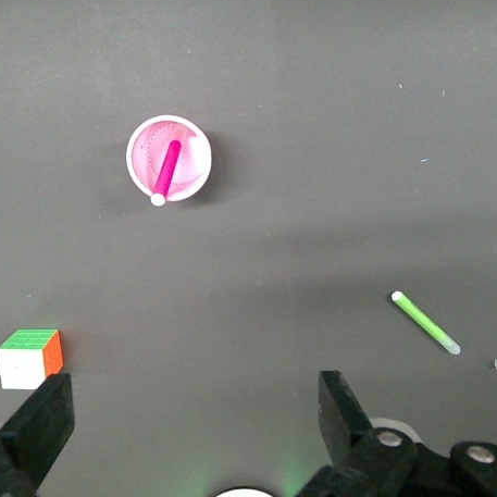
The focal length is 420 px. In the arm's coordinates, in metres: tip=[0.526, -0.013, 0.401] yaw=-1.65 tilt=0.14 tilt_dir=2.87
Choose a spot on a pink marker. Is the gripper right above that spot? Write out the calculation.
Pink marker: pixel (159, 197)
Going straight down, the gripper lands at: (224, 219)
Offset right in the picture ≈ -0.064 m
Offset up in the picture ≈ 0.045 m
Picture right, in the arm's axes = (cos(yaw), sin(yaw)) = (cos(-1.65), sin(-1.65)) = (-0.079, -0.997)
Picture up, in the arm's axes = (-sin(yaw), cos(yaw)) = (0.997, -0.079)
Move = offset right × picture right + offset up × picture up = -0.064 × (-0.079, -0.997) + 0.045 × (0.997, -0.079) = (0.050, 0.060) m
Goal = tip + move = (0.526, -0.013) + (0.050, 0.060) = (0.576, 0.047) m
Length of the move = √(0.050² + 0.060²) = 0.078 m
Lined up (within 0.02 m)? 0.078 ≥ 0.02, so no
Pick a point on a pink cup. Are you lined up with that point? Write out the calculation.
Pink cup: pixel (149, 143)
Going straight down, the gripper lands at: (224, 219)
Offset right in the picture ≈ -0.086 m
Offset up in the picture ≈ 0.100 m
Picture right, in the arm's axes = (cos(yaw), sin(yaw)) = (cos(-1.65), sin(-1.65)) = (-0.079, -0.997)
Picture up, in the arm's axes = (-sin(yaw), cos(yaw)) = (0.997, -0.079)
Move = offset right × picture right + offset up × picture up = -0.086 × (-0.079, -0.997) + 0.100 × (0.997, -0.079) = (0.106, 0.078) m
Goal = tip + move = (0.526, -0.013) + (0.106, 0.078) = (0.632, 0.065) m
Length of the move = √(0.106² + 0.078²) = 0.132 m
Lined up (within 0.02 m)? 0.132 ≥ 0.02, so no
